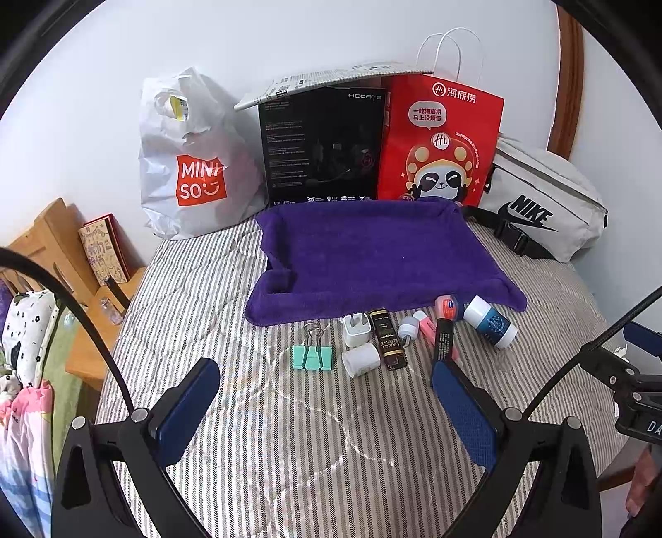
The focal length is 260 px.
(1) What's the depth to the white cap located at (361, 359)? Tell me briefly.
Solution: 24.4 centimeters or so.
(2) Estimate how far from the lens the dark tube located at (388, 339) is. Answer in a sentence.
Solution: It's roughly 27.4 centimeters from the lens.
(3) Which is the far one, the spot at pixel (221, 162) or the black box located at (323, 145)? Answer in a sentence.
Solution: The black box located at (323, 145) is the farther one.
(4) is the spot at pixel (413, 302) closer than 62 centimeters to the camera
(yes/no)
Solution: Yes.
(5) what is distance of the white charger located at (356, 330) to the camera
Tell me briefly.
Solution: Close to 26.5 centimeters.
